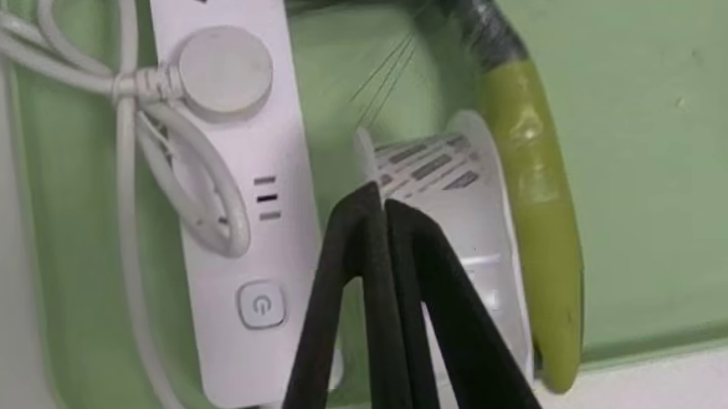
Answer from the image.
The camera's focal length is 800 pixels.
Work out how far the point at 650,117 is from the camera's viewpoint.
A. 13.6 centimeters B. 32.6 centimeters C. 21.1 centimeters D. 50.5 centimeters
B
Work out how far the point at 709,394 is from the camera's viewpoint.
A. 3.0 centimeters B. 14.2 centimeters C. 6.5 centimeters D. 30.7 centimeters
D
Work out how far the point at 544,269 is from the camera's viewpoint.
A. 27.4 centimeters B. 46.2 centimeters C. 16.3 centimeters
A
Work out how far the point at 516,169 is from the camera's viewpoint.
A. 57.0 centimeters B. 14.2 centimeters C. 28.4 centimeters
C
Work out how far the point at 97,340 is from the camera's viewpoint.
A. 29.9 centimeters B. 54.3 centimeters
A
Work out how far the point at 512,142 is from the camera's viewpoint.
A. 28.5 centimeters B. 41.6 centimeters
A
